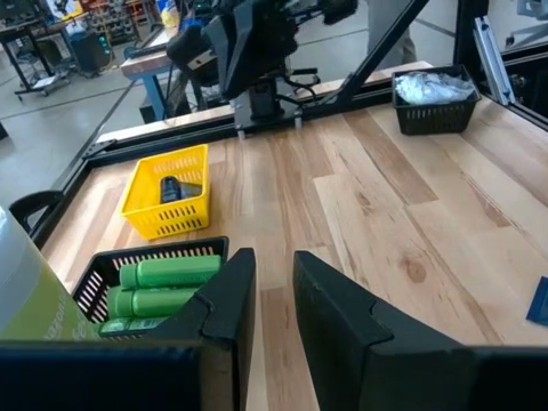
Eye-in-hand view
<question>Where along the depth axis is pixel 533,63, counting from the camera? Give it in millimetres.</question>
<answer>687 mm</answer>
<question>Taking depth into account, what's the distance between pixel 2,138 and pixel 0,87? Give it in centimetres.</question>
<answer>170.1 cm</answer>
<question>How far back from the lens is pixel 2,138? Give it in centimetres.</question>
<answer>374.9 cm</answer>
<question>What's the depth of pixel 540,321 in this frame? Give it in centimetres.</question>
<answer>30.2 cm</answer>
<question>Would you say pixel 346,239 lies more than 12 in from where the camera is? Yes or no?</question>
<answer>yes</answer>
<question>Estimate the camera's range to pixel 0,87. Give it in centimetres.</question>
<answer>484.8 cm</answer>
